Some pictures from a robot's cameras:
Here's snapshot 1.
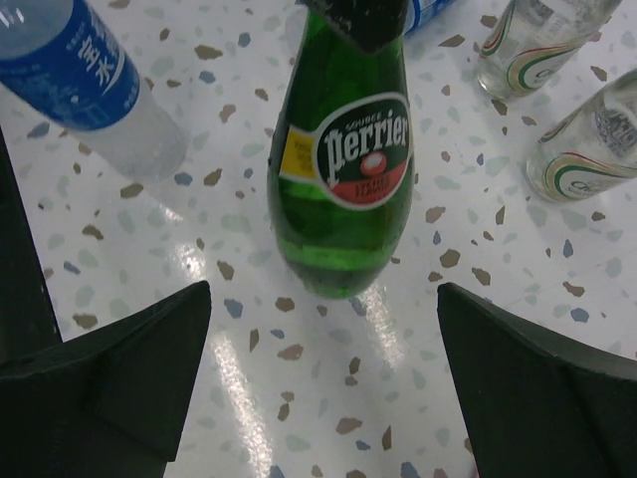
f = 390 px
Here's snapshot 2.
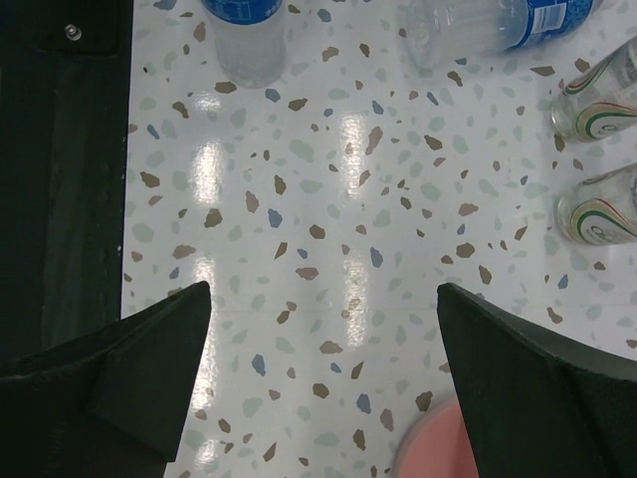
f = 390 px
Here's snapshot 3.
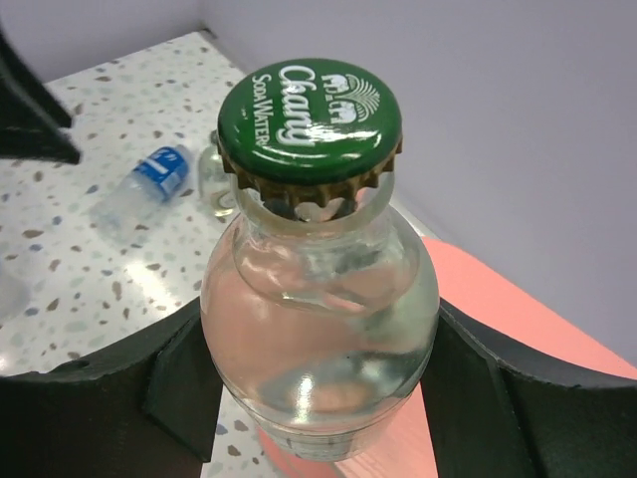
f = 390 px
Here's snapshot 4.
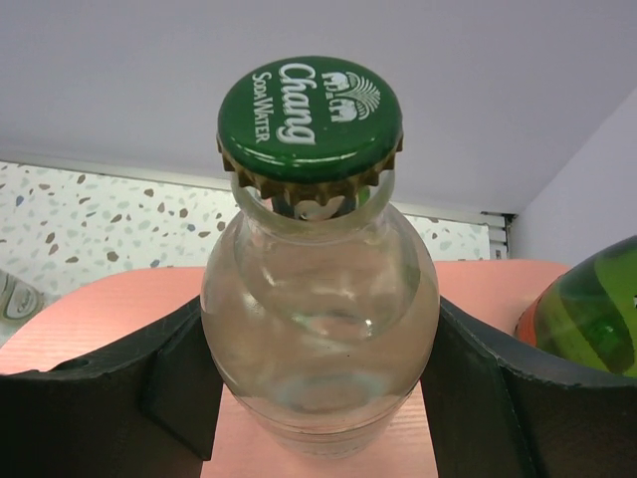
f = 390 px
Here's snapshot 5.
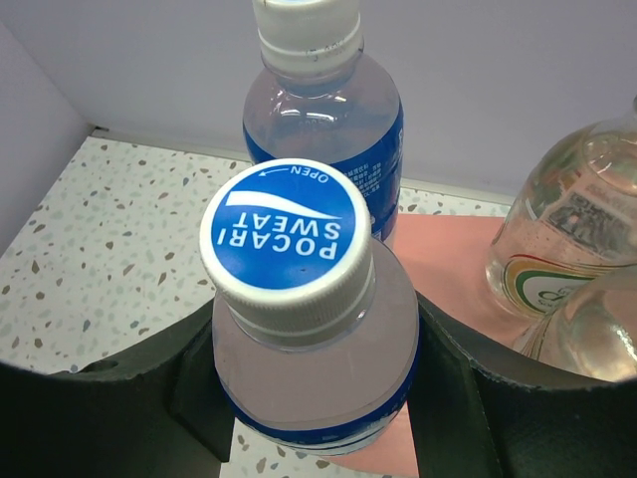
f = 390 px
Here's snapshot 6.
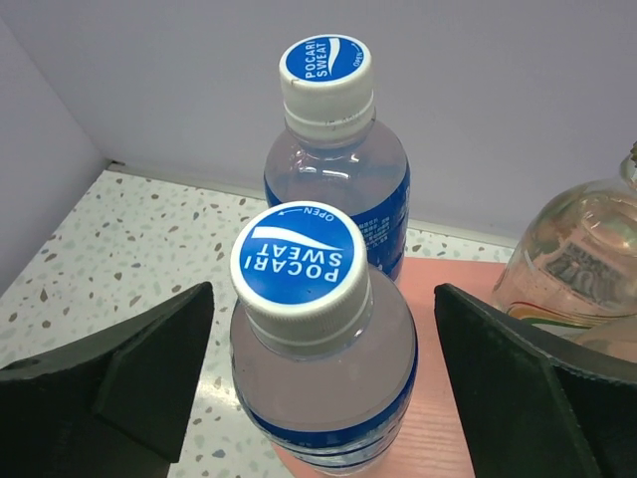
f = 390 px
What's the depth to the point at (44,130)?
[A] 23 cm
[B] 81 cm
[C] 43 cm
B
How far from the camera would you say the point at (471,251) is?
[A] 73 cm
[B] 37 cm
A
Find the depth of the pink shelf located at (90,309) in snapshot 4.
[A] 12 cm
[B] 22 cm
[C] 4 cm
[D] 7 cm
B
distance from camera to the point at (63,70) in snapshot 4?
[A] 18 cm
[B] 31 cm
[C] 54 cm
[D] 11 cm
C
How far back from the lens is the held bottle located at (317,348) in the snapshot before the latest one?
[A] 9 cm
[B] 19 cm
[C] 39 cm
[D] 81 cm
A
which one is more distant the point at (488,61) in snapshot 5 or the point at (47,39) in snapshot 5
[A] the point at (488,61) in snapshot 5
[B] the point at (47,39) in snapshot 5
B
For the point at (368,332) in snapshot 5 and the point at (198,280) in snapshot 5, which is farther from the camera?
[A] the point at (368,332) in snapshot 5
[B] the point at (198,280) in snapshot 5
B
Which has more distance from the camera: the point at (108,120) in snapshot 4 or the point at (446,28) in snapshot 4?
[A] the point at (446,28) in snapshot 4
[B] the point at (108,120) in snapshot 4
B
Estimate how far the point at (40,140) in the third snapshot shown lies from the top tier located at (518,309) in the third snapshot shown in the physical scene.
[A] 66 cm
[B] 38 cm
B
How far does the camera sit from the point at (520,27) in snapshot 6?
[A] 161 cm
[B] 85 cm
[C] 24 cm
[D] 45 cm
D
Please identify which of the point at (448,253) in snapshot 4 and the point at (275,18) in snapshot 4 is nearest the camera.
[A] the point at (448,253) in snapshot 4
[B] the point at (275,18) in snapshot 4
B
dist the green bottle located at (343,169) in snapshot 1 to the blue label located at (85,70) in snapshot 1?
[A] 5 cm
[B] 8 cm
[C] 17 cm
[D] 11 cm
C
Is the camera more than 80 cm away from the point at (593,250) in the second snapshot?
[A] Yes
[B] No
B
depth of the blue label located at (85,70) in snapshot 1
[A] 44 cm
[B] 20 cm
B
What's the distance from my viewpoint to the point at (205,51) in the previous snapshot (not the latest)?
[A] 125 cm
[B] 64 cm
B
